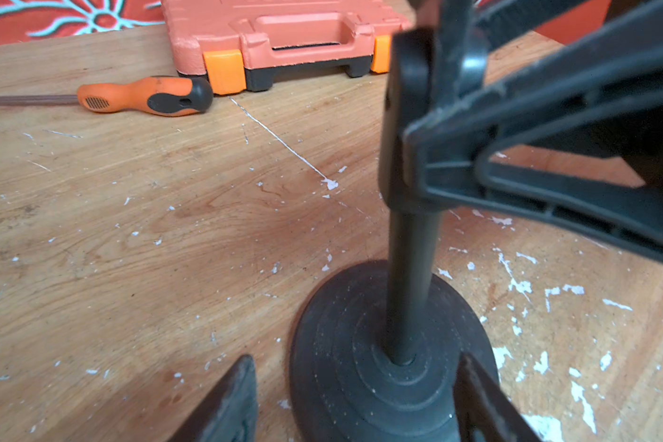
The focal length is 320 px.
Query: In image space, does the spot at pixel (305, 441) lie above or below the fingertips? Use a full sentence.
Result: The spot at pixel (305, 441) appears below the fingertips in the picture.
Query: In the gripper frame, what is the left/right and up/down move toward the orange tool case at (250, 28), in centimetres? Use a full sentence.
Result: In the gripper's own frame, pointing the fingers straight at the orange tool case at (250, 28) calls for a shift of 10.6 cm to the left and 7.9 cm up.
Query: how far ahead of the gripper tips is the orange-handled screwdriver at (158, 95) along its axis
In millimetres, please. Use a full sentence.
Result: Projected onto the approach axis, the distance from the fingertips to the orange-handled screwdriver at (158, 95) comes to 225 mm.
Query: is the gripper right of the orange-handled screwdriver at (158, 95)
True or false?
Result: true
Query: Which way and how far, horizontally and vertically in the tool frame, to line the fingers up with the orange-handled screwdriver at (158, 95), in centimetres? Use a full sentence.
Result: The in-plane displacement from the gripper axis to the orange-handled screwdriver at (158, 95) amounts to 17.4 cm to the left and 3.1 cm up.
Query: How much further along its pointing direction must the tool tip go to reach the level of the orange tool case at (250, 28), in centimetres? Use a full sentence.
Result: Projected onto the approach axis, the distance from the fingertips to the orange tool case at (250, 28) comes to 29.4 cm.
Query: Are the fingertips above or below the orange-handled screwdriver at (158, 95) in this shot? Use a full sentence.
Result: In the shot, the fingertips are below the orange-handled screwdriver at (158, 95).
